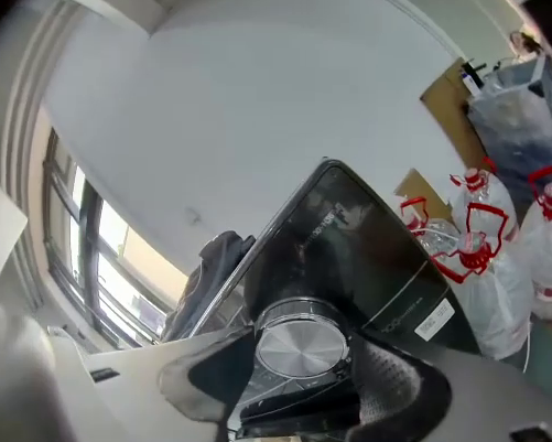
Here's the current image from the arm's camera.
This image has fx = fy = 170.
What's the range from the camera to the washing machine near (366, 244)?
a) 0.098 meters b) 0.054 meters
a)
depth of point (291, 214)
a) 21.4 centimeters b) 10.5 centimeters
b)
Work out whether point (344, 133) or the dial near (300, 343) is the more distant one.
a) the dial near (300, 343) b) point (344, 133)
b)
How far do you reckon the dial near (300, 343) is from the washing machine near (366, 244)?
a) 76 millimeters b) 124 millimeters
a)
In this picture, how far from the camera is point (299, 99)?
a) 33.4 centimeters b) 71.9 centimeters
b)
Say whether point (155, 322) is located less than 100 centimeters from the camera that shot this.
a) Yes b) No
b)
